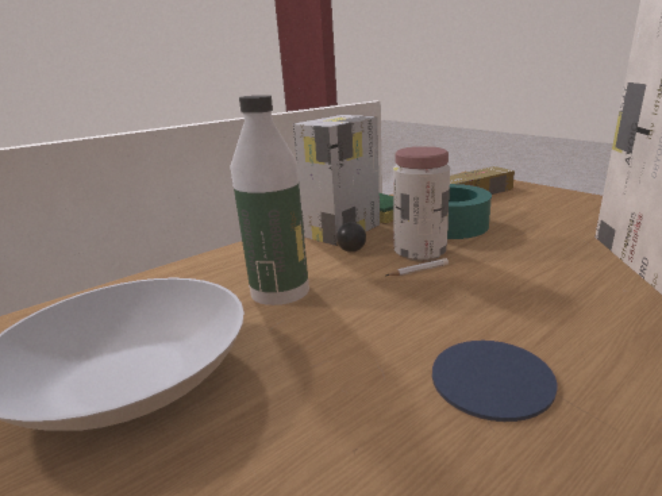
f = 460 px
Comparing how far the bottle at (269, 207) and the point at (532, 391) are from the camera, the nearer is the point at (532, 391).
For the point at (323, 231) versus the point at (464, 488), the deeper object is the point at (323, 231).
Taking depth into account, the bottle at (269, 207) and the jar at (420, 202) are 18.5 centimetres apart.
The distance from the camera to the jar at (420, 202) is 53.5 centimetres.
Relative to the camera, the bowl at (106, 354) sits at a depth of 42.2 centimetres.
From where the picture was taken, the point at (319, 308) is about 47.8 centimetres away.
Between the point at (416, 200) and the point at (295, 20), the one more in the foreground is the point at (416, 200).
